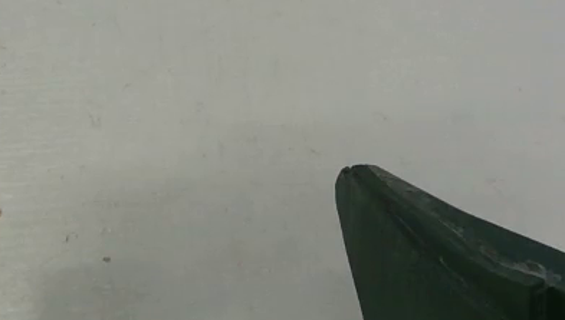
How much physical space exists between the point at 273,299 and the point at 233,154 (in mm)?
54

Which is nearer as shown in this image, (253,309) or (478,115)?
(253,309)

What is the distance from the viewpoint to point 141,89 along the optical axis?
0.24m

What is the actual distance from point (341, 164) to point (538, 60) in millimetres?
102

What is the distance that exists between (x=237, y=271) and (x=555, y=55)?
0.17 m

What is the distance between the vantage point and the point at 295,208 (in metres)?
0.23

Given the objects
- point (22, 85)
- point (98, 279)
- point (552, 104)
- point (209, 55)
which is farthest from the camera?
point (552, 104)

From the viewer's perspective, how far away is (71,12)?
24.6cm

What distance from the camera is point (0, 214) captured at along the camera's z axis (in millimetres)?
207

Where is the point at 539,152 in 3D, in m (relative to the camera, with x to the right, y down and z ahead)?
(0.096, -0.004, 0.259)

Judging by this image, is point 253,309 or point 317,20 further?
point 317,20

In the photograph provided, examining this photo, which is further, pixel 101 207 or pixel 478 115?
pixel 478 115

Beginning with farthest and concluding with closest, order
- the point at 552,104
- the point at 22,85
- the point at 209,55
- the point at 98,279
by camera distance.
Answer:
1. the point at 552,104
2. the point at 209,55
3. the point at 22,85
4. the point at 98,279

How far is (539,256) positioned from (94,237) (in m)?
0.15

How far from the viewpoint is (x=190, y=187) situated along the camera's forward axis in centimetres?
22.5

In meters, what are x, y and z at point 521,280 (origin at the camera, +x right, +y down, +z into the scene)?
(0.030, 0.015, 0.087)

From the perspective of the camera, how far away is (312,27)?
26.5 centimetres

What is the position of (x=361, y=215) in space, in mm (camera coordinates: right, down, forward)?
(17, 12, 145)

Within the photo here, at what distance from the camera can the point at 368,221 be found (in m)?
0.14

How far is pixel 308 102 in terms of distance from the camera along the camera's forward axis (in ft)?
0.82

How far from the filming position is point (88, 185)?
0.22 meters
